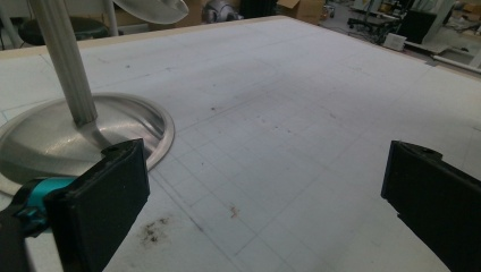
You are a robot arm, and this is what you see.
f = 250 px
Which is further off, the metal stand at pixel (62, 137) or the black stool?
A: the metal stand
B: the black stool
B

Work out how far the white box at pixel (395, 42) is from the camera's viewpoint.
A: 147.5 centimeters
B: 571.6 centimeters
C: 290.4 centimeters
C

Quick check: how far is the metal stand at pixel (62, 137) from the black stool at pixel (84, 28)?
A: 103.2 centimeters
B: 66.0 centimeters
A

